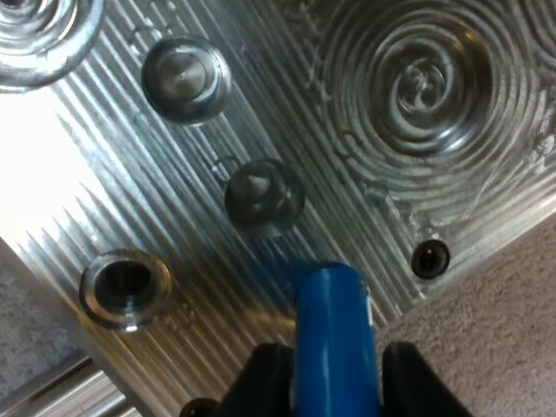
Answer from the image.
The spot at (x=46, y=402) is at a depth of 18.0cm.
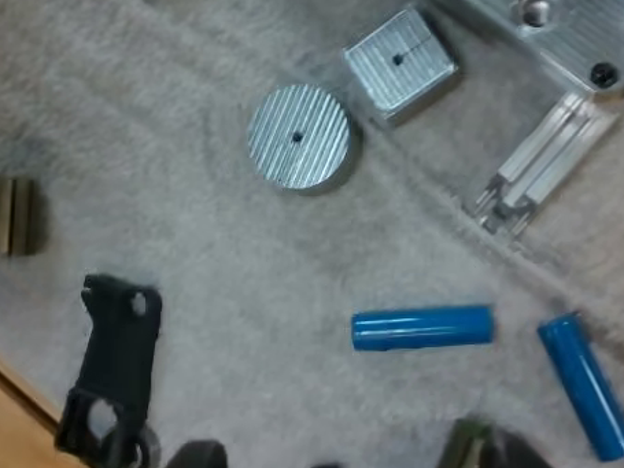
The cells seen at (x=421, y=325) is at a depth of 38.7cm.
